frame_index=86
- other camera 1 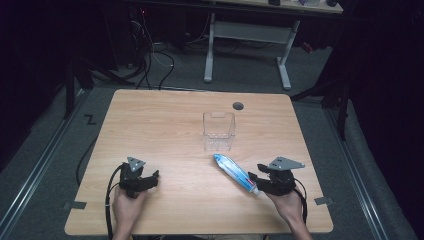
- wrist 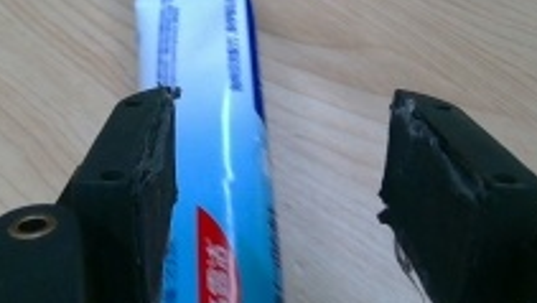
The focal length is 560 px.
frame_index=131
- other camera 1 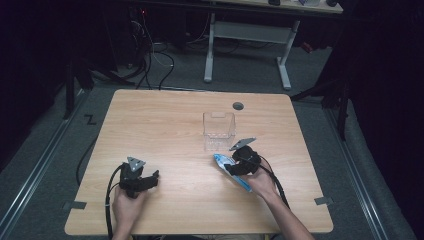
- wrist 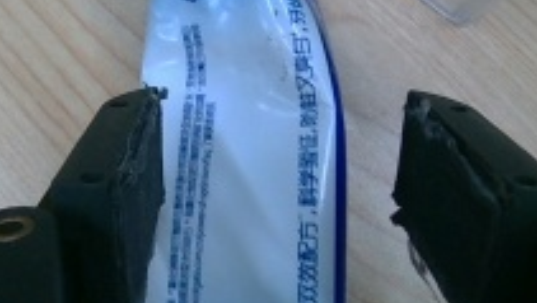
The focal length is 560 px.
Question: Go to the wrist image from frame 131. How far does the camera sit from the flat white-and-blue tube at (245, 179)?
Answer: 10.5 centimeters

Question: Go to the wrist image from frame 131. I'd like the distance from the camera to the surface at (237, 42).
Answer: 11.1 centimeters

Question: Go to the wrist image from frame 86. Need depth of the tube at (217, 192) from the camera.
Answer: 14.8 centimeters

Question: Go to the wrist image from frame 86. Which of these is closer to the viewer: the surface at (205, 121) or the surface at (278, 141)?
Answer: The surface at (205, 121)

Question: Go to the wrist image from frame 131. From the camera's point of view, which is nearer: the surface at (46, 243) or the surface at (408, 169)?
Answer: The surface at (46, 243)

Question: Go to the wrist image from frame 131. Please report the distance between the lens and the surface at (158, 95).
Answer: 9.9 centimeters

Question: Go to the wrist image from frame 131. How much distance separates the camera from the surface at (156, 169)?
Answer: 8.8 centimeters

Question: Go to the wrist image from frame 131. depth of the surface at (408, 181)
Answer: 9.9 centimeters

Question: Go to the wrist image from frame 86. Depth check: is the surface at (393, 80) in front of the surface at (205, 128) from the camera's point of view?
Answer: Nope

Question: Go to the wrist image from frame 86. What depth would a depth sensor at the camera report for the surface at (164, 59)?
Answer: 17.8 centimeters

